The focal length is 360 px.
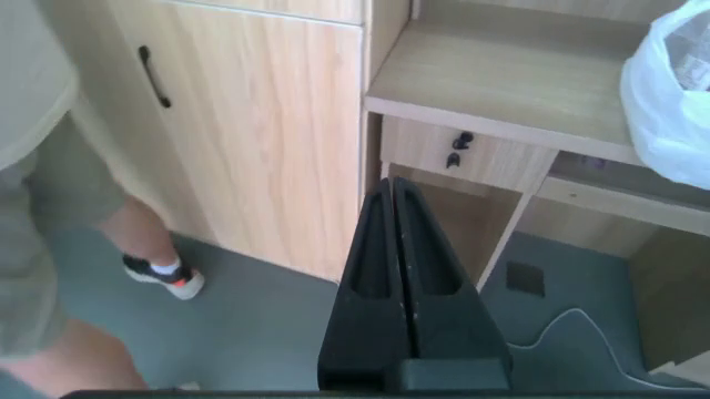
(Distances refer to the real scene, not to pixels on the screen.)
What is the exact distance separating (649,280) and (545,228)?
0.29 meters

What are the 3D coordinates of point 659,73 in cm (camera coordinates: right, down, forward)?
(36.5, -15.7, 42.8)

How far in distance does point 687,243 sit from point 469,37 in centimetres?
75.3

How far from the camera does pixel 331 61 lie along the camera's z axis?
0.50m

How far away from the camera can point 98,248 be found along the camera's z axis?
1122mm

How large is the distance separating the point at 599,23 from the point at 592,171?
36.4 centimetres

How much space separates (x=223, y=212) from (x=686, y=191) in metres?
0.90

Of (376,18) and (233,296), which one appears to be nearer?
(376,18)

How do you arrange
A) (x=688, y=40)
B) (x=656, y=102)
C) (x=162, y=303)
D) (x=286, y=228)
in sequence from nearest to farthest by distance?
(x=656, y=102), (x=688, y=40), (x=286, y=228), (x=162, y=303)

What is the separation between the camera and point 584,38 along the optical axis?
0.68 meters

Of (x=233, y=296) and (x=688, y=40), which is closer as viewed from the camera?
(x=688, y=40)

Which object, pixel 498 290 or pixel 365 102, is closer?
pixel 365 102

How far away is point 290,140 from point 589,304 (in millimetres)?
953

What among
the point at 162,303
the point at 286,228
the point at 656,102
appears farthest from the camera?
the point at 162,303

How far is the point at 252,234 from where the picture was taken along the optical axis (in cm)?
92.1

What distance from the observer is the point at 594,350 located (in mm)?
939

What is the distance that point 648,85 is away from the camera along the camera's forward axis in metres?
0.44

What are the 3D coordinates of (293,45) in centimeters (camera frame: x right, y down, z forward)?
(-8.6, -22.2, 50.2)

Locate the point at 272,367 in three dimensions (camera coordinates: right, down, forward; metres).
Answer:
(-0.208, 0.410, 0.902)

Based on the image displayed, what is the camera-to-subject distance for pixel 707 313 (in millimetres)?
778

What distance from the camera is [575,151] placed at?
19.61 inches

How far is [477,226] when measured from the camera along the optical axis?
1.00 meters

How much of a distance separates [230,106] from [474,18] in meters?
0.51
